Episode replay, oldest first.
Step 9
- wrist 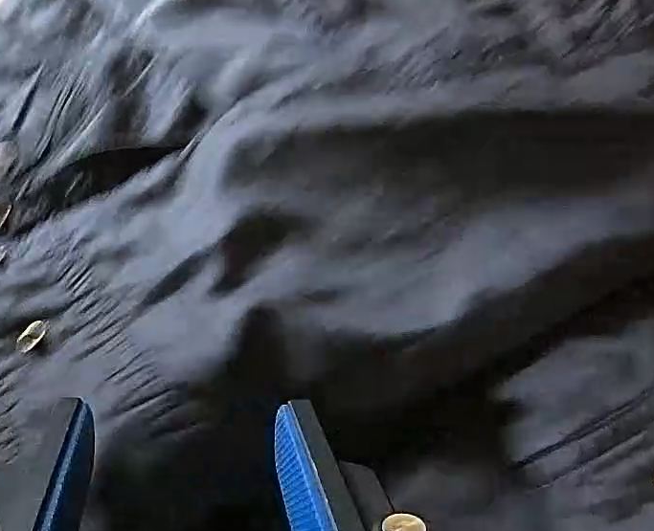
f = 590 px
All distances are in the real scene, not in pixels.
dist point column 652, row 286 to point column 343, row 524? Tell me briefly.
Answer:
178 millimetres
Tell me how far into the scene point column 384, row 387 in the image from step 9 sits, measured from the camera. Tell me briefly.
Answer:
168 millimetres or so.
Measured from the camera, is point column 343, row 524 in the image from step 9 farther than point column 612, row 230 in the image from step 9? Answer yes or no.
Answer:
No
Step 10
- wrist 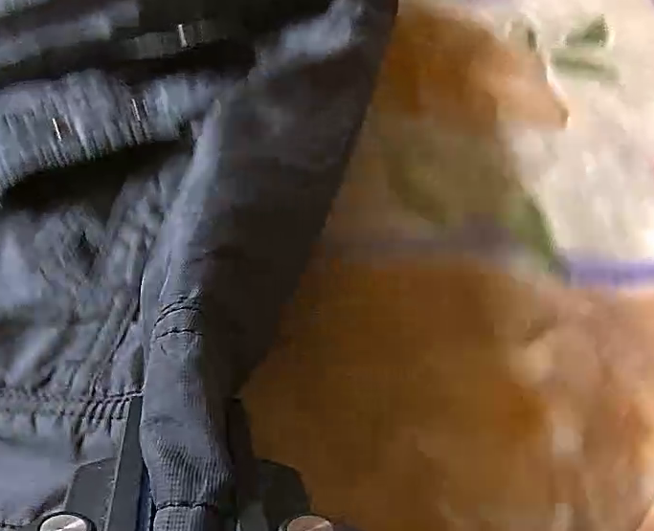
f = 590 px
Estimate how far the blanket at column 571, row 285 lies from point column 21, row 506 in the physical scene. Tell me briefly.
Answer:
Straight line: 221 millimetres.
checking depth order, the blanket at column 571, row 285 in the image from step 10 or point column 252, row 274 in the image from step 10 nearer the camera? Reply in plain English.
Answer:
Going with point column 252, row 274 in the image from step 10.
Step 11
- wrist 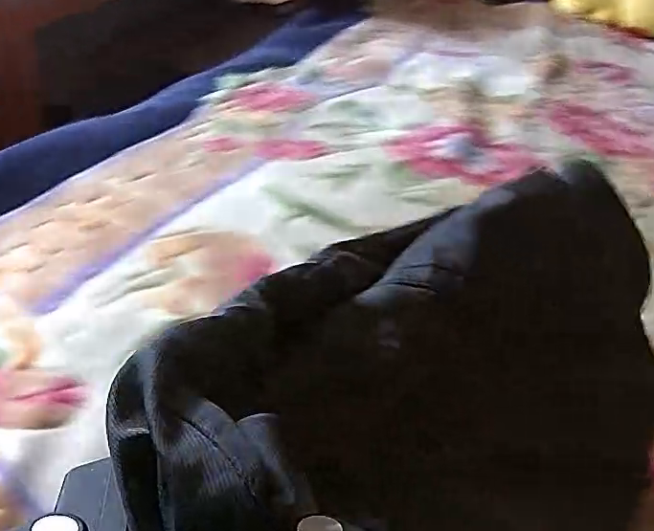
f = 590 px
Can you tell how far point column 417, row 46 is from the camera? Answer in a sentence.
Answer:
I'd say 1387 millimetres.
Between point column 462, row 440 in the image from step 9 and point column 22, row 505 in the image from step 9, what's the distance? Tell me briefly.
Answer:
Approximately 134 millimetres.
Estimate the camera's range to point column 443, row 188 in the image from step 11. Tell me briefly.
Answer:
Looks like 797 millimetres.
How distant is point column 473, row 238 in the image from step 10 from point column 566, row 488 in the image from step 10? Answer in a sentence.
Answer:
I get 115 millimetres.
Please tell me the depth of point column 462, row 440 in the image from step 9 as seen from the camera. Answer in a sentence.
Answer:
The camera is 175 millimetres from point column 462, row 440 in the image from step 9.
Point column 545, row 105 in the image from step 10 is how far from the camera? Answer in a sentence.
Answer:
It's about 339 millimetres away.
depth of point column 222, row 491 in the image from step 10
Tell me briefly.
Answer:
92 millimetres from the camera.
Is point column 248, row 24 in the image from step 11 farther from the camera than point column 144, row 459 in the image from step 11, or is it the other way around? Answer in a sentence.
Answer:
Point column 248, row 24 in the image from step 11 is the more distant one.
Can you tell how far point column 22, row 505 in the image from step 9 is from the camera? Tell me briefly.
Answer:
Close to 72 millimetres.
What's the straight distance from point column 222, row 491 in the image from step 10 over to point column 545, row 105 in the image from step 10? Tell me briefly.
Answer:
About 316 millimetres.
